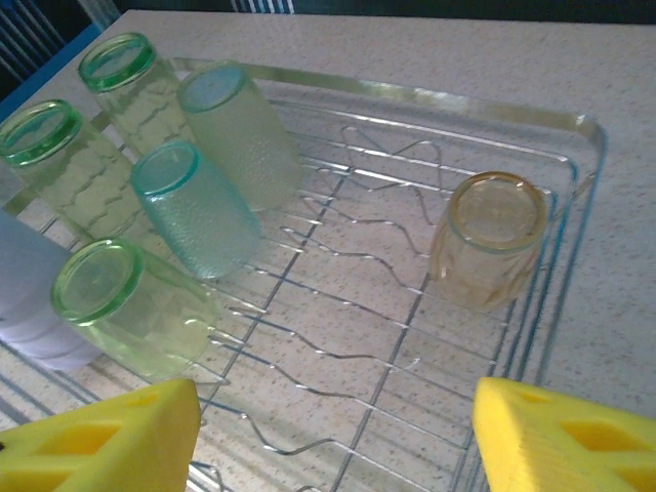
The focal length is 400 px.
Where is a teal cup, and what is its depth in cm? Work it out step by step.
Pixel: (195, 205)
Edges: (154, 151), (238, 266)
Size in pixels = √((238 − 154)² + (266 − 151)²) = 142 px
Actual size ≈ 11.2 cm
Distance = focal length × actual size ÷ size in pixels = 400 × 11.2 ÷ 142 = 31.5 cm
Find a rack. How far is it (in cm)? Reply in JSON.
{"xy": [584, 133], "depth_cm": 25.0}
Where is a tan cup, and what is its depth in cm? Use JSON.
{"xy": [490, 241], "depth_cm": 23.0}
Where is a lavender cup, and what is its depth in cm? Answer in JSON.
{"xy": [26, 308], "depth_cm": 27.1}
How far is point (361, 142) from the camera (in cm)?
43.7
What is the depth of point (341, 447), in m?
0.279
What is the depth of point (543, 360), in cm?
27.9
